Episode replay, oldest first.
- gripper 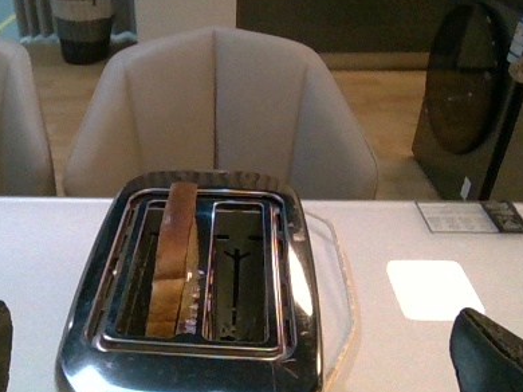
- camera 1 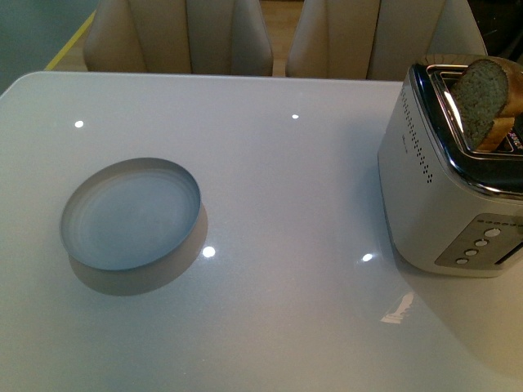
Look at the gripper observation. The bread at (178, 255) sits 23.6 centimetres from the gripper's fingertips.
